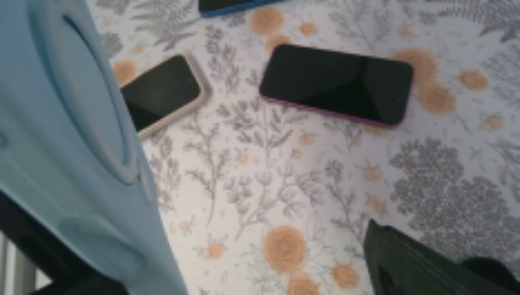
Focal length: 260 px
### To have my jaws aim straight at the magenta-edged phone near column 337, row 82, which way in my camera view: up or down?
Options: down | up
up

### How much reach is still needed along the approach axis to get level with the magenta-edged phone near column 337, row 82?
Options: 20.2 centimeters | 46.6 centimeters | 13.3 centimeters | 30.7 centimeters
20.2 centimeters

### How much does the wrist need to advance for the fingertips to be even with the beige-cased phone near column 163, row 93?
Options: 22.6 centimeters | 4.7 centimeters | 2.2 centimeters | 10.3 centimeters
22.6 centimeters

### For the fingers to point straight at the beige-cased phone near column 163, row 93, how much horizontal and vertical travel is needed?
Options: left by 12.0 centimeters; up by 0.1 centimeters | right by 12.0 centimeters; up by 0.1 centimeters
left by 12.0 centimeters; up by 0.1 centimeters

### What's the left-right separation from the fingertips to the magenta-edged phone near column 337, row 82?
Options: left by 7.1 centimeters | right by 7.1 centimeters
right by 7.1 centimeters

